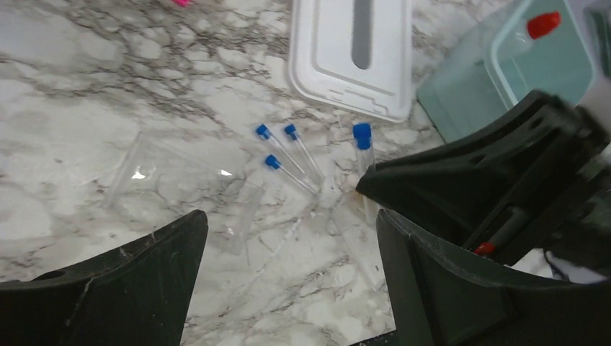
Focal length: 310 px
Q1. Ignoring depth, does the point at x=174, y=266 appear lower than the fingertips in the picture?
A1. Yes

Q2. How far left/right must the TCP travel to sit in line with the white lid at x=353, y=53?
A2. Right by 7.4 cm

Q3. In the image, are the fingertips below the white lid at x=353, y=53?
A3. Yes

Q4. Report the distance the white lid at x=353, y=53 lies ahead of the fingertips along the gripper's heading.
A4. 33.6 cm

